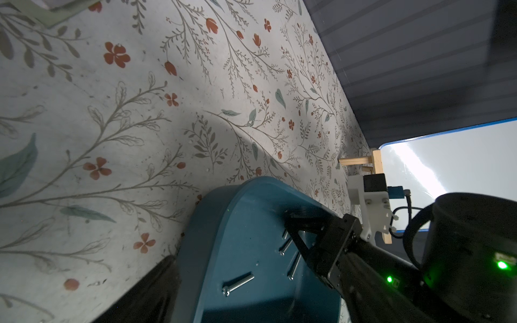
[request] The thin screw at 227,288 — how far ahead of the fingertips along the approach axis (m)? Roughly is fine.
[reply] 0.05 m
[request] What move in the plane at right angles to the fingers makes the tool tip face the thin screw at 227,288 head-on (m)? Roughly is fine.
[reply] Left 0.03 m, then down 0.10 m
